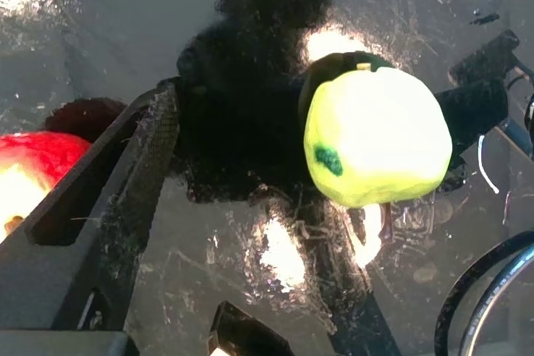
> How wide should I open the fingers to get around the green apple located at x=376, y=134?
Looks like 1.3 inches.
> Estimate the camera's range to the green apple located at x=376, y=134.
It's about 3.8 inches away.
